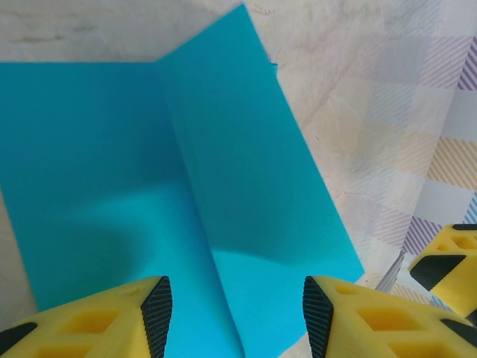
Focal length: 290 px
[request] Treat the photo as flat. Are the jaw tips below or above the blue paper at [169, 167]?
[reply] below
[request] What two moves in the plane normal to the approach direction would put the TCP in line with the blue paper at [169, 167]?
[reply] 0.021 m to the left; 0.035 m up
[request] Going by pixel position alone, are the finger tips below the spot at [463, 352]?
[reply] no
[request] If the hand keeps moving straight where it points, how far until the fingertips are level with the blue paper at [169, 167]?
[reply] 0.018 m
